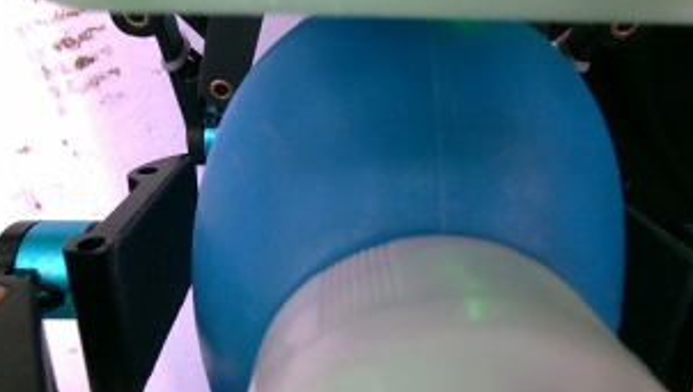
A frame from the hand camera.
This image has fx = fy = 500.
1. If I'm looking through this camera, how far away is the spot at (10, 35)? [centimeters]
That's 23.7 cm.
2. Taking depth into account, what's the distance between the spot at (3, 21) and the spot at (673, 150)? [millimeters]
My estimate is 416 mm.
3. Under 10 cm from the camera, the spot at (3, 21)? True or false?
False
